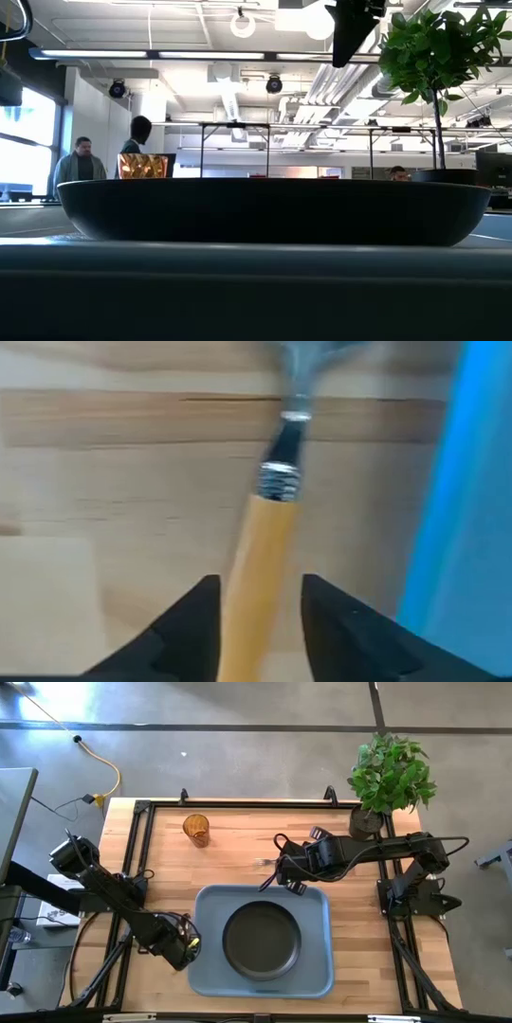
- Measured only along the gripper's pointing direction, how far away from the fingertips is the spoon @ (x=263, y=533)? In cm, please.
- 1.8 cm.
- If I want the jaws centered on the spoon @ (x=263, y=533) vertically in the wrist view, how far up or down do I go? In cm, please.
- 1.1 cm up.
